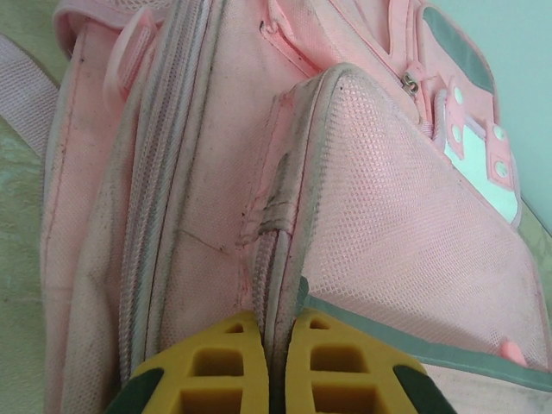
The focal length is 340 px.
How far is the point at (353, 365) to the bag located at (216, 172)? Answer: 2.7 inches
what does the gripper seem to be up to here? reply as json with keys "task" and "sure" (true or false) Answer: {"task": "working at the zipper edge of a front pocket, maybe to open or close it", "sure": false}
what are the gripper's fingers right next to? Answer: the zipper edge of the front pocket
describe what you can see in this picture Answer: a pink backpack with grey-green trim fills most of the view, and it looks a bit grubby along the seams and zippers. it has a mesh-textured front pocket and some snap-button tabs near the right side. two yellow gripper fingers with dark tips reach in from the bottom, by the pocket's zipper.
